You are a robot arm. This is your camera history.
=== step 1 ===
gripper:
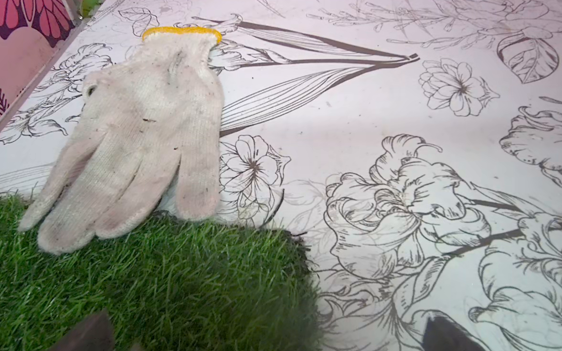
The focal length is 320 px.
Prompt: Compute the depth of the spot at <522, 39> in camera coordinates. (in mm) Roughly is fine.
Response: 287

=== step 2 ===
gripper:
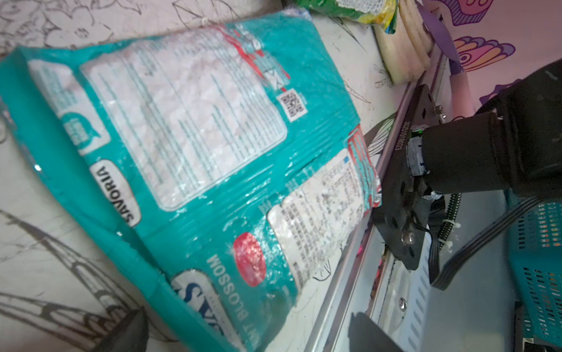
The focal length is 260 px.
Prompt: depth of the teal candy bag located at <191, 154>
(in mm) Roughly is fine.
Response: 85

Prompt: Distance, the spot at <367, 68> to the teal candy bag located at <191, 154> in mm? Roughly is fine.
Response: 217

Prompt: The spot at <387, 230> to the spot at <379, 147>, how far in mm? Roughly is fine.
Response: 71

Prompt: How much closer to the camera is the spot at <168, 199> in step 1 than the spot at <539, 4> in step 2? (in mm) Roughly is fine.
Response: 222

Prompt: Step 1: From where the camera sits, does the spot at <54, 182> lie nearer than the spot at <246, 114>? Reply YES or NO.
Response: YES

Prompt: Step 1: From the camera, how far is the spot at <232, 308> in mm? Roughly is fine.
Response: 153

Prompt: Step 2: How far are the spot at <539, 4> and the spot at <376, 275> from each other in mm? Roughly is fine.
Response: 454

